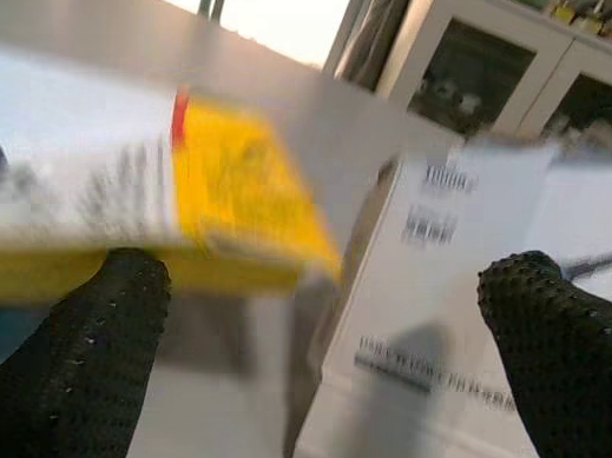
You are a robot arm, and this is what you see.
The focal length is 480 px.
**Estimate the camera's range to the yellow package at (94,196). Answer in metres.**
Somewhere near 0.113 m.

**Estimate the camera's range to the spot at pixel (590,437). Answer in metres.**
Somewhere near 0.070 m.

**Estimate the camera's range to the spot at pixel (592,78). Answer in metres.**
Somewhere near 1.030 m.

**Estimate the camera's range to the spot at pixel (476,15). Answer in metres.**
Somewhere near 0.995 m.

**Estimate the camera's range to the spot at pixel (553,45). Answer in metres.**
Somewhere near 1.007 m.

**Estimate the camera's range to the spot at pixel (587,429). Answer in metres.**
Somewhere near 0.071 m.

